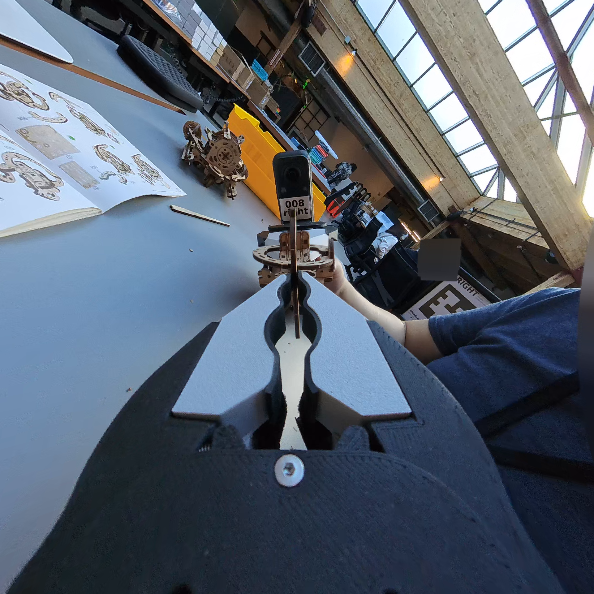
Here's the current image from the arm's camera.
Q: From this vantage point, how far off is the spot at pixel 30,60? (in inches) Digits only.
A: 10.5
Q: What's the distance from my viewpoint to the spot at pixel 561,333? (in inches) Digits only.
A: 12.3
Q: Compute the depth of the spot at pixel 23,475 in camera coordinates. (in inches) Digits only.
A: 3.8
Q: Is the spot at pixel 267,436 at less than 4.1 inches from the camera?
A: No.
